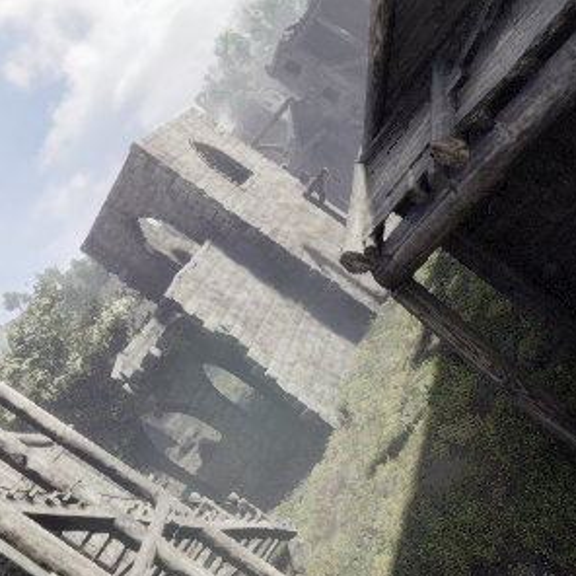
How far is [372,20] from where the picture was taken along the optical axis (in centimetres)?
891

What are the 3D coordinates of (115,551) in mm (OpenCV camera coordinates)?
(-4279, 6279, 15580)

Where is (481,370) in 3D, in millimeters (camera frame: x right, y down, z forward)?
(2650, 1081, 9383)

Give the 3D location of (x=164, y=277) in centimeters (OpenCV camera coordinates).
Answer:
(-534, -58, 2601)

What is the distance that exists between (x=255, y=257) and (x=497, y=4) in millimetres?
17165

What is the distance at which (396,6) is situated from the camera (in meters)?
8.81

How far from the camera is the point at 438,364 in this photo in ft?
56.6

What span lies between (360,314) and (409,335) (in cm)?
384

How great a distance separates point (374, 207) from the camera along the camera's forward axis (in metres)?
9.27

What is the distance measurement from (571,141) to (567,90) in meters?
2.37

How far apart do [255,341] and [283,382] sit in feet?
5.42

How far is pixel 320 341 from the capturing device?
23356 mm

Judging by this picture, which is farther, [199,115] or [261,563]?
[199,115]

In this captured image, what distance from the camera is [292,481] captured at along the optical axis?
69.4ft

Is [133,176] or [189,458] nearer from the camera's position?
[133,176]

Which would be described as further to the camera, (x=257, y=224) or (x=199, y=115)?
(x=199, y=115)

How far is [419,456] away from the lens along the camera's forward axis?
51.1 ft

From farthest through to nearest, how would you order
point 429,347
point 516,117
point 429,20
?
point 429,347, point 429,20, point 516,117

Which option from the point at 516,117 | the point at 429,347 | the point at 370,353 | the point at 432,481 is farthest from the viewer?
the point at 370,353

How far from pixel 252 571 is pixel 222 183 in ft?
48.6

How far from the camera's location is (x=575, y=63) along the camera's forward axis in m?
6.52

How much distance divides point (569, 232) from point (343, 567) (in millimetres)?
9471

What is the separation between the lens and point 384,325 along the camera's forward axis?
23.2m
